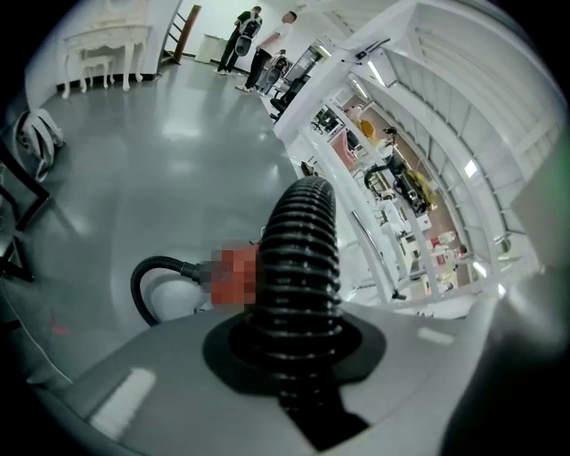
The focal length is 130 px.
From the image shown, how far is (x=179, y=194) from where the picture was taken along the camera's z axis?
64.7cm

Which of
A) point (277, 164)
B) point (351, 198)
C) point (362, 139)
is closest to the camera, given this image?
point (362, 139)

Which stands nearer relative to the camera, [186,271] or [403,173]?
[186,271]

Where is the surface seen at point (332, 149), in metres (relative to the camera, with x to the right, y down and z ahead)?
(0.589, -1.070, 1.624)

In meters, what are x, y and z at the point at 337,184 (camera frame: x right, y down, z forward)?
(0.420, -0.373, 1.090)

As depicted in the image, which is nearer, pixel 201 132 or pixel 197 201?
pixel 197 201

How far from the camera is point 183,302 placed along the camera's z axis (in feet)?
1.57

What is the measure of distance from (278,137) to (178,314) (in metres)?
1.94

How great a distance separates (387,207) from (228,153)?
3.72 meters

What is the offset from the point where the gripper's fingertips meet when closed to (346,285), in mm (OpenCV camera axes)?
(666, 617, 1322)

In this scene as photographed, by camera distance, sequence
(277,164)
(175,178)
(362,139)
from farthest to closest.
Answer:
(277,164) > (362,139) > (175,178)

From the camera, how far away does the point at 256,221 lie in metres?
0.90

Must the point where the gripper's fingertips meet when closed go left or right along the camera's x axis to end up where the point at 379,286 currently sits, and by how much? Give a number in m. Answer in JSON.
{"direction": "right", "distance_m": 0.654}

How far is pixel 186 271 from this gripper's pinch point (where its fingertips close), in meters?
0.40

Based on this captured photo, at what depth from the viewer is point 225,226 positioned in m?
0.75

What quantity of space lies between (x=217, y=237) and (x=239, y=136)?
107.8 centimetres

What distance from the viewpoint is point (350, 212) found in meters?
0.98

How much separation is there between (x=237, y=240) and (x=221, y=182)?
43.1 centimetres

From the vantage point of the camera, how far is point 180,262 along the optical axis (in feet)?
1.14

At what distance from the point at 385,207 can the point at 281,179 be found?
3203mm

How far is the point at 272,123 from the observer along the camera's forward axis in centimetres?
170.4

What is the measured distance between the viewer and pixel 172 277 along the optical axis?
0.49 metres

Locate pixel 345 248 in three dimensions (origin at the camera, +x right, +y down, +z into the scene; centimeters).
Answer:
(75.4, 28.1, 172.7)

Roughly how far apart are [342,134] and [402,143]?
4.67 m

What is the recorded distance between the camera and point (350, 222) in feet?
3.22

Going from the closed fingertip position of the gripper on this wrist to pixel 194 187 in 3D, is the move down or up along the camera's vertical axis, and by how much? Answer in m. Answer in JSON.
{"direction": "up", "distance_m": 0.307}

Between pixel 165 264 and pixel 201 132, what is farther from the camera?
pixel 201 132
